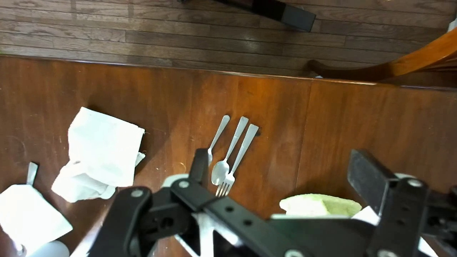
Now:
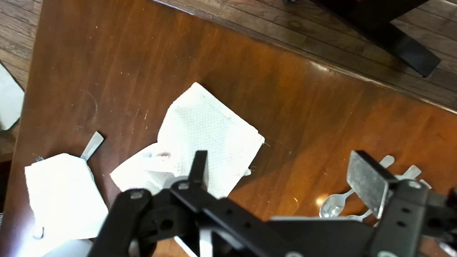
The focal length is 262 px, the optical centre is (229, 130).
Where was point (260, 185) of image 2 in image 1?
[155, 162]
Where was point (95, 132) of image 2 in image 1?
[30, 163]
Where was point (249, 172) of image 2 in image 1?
[143, 156]
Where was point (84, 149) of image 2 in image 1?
[27, 177]
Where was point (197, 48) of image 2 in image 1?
[75, 82]
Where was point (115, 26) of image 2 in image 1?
[13, 84]
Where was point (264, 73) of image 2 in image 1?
[126, 86]
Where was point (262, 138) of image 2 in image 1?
[143, 130]
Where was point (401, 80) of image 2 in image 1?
[298, 37]
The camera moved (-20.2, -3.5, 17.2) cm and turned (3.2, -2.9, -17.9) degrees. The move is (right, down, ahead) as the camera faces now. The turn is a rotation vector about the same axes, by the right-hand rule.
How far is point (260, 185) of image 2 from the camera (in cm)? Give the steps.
In image 1: (155, 162)
Lens distortion: small
With the camera's turn undone = (155, 162) rotated by (-3.2, 2.9, 17.9) degrees = (160, 154)
Parallax in x = 160 - 260 = -100 px
Pixels from centre = 160 - 229 = -69 px
Depth = (focal length * move right - pixels from centre * move ahead) / parallax = (262 * (-20.2) - (-69) * 17.2) / (-100) = (-5292.4 - (-1186.8)) / (-100) = -4105.6 / (-100) = 41.1 cm
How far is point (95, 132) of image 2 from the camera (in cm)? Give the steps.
In image 1: (30, 163)
Lens distortion: small
With the camera's turn undone = (30, 163) rotated by (-3.2, 2.9, 17.9) degrees = (47, 117)
Parallax in x = 47 - 95 = -48 px
Pixels from centre = 47 - 229 = -182 px
Depth = (focal length * move right - pixels from centre * move ahead) / parallax = (262 * (-20.2) - (-182) * 17.2) / (-48) = (-5292.4 - (-3130.4)) / (-48) = -2162 / (-48) = 45.0 cm
